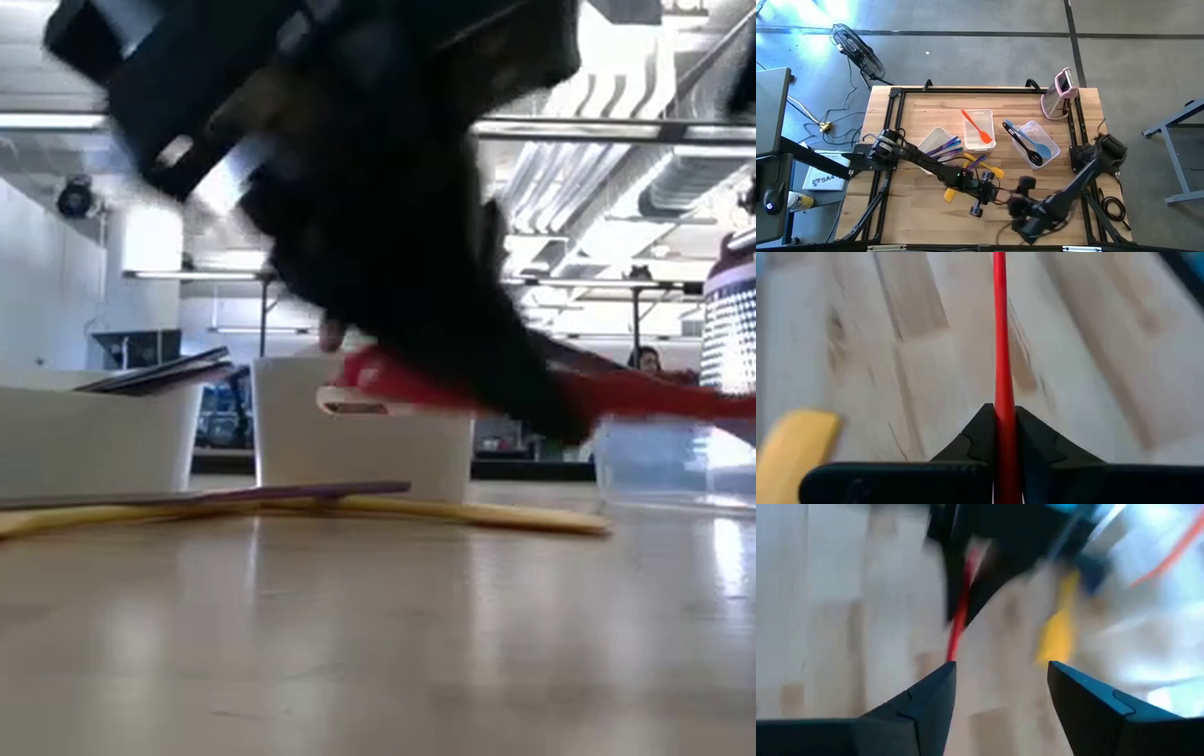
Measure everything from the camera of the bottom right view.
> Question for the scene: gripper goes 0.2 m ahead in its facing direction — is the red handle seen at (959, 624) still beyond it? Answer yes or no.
no
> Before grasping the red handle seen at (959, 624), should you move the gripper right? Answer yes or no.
no
